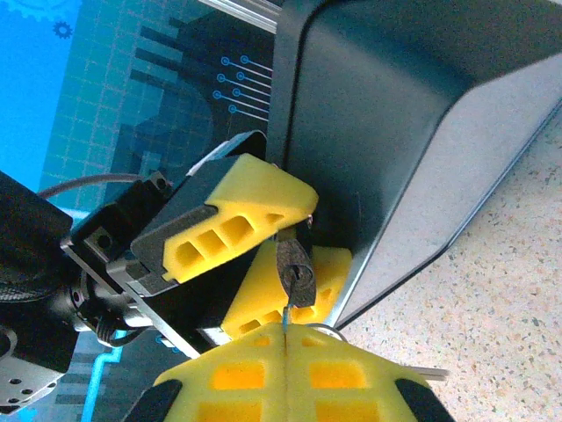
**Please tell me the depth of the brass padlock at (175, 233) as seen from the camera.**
No brass padlock visible

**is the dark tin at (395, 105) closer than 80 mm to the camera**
No

